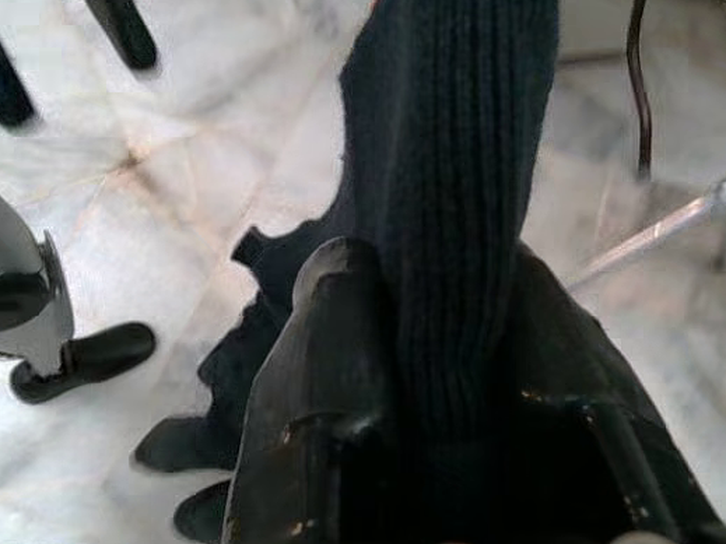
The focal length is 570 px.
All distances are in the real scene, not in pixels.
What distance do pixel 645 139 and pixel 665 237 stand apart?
1.110ft

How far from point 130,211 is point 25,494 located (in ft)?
1.446

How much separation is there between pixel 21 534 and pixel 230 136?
682 millimetres

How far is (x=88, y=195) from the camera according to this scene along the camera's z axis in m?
0.933

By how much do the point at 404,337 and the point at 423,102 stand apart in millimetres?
26

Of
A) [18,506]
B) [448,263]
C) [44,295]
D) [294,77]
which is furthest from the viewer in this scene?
[294,77]

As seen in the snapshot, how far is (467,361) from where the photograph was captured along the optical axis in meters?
0.061

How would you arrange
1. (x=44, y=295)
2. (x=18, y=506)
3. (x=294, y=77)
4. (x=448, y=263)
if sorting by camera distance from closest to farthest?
1. (x=448, y=263)
2. (x=44, y=295)
3. (x=18, y=506)
4. (x=294, y=77)

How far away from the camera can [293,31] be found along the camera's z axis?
115.1cm

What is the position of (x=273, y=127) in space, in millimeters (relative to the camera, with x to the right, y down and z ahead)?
(-163, -264, 1035)

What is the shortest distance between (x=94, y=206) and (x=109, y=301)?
178mm

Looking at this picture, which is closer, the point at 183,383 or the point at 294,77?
the point at 183,383

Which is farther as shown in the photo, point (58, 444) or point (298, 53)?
point (298, 53)

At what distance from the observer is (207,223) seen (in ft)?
3.076

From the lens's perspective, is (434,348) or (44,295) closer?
(434,348)

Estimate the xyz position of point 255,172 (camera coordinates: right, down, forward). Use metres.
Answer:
(-0.187, -0.174, 0.989)

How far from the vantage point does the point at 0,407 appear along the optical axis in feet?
2.502

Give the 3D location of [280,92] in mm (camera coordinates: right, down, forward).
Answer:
(-156, -340, 1074)

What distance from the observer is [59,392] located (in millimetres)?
766

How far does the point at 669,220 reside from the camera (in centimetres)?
77.1

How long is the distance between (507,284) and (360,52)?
4.7 cm

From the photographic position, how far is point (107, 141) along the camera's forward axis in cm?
98.5

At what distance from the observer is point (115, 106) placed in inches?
40.23
